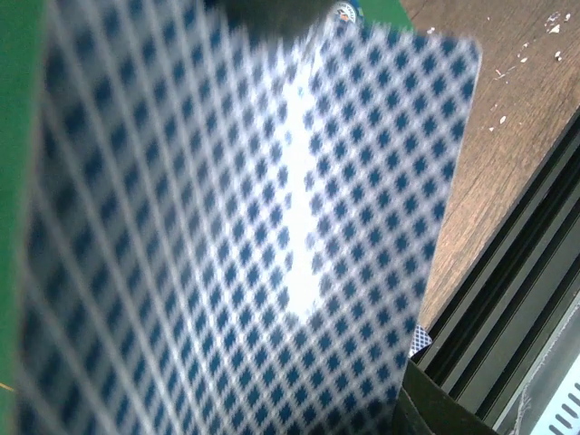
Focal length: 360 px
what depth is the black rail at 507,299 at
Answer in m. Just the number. 0.313
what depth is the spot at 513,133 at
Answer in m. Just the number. 0.325
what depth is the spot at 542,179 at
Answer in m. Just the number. 0.326
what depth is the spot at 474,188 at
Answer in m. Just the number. 0.315
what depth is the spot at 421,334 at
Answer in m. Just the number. 0.283
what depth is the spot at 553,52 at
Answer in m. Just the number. 0.339
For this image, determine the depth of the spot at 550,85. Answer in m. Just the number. 0.336
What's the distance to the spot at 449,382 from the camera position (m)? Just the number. 0.296
